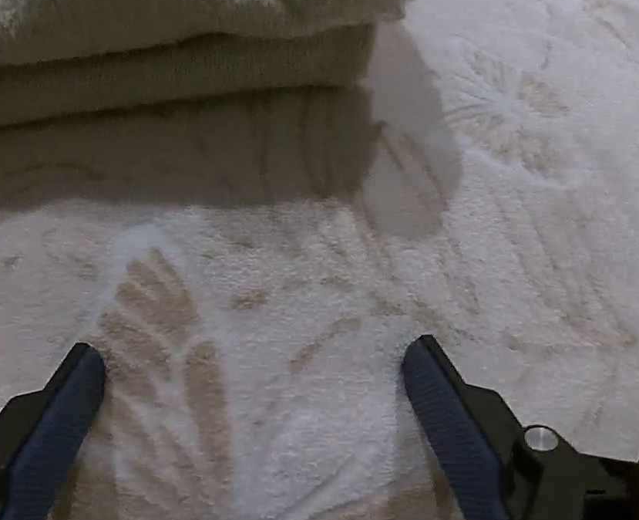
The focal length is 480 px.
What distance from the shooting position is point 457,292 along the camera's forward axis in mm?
123

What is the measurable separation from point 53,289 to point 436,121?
12.7 centimetres

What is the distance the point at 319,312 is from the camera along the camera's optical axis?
0.12 m

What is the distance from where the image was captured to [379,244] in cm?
12.6

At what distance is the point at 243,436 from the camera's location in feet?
0.33

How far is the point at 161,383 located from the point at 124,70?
0.09 metres

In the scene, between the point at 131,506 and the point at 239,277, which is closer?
the point at 131,506

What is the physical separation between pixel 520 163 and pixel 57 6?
0.493ft

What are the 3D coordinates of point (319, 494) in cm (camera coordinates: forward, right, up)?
(9.6, 0.1, -5.2)

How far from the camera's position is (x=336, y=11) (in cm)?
11.2

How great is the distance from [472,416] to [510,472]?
0.049 ft

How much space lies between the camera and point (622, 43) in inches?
7.76

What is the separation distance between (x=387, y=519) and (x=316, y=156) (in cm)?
10.0

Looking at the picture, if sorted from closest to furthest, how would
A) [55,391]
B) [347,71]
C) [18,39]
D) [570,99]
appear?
[55,391], [18,39], [347,71], [570,99]

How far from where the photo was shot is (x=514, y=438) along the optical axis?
0.08 metres

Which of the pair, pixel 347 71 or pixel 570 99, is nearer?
pixel 347 71

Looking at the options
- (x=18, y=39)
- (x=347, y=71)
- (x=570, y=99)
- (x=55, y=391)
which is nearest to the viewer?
(x=55, y=391)

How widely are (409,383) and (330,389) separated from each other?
0.061 feet

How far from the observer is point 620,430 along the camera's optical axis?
0.11 metres

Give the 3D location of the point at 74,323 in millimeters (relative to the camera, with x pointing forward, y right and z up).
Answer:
(105, -60, -17)

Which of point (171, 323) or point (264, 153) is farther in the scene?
point (264, 153)

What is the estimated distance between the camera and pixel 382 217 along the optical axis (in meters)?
0.13

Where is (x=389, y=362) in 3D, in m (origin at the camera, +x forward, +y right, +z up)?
(0.112, 0.017, -0.025)
